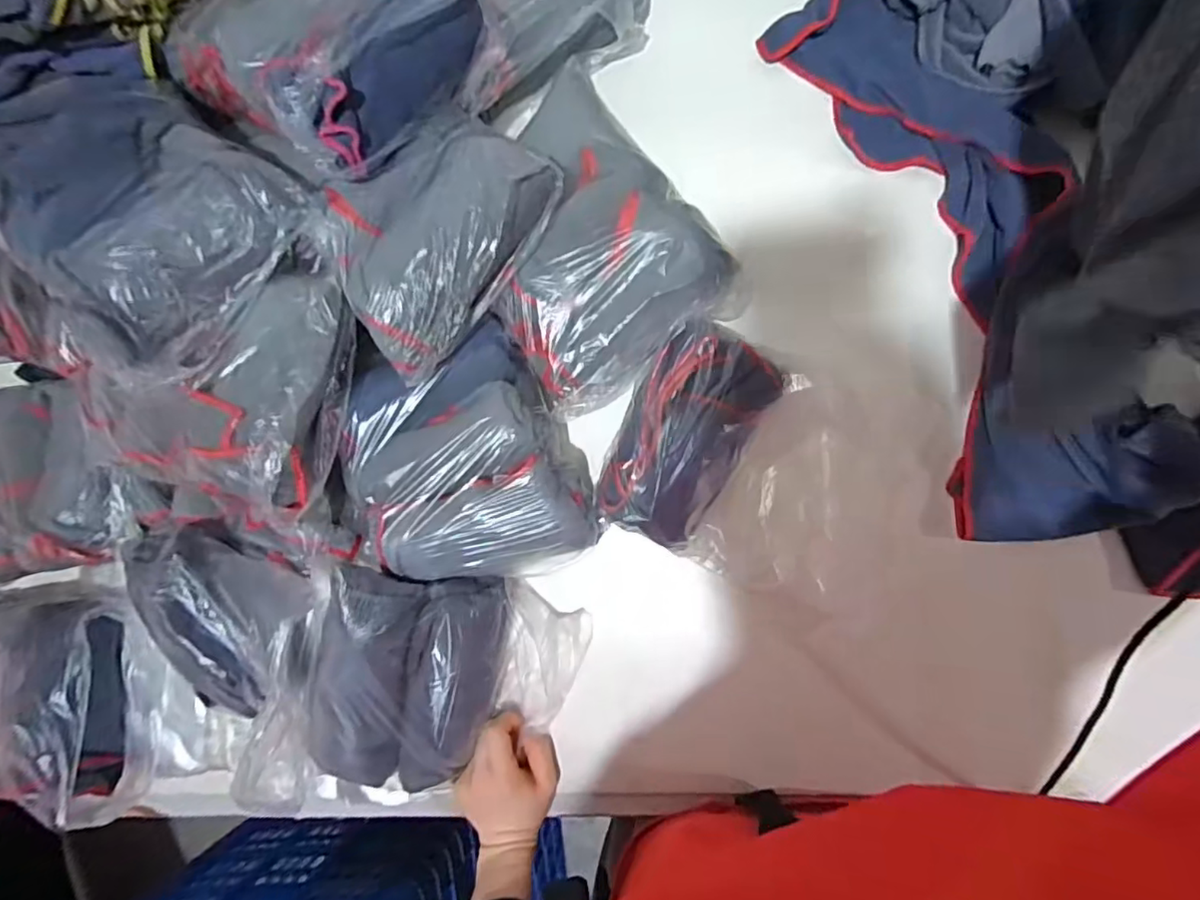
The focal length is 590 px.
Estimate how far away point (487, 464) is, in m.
0.466
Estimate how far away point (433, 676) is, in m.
0.462
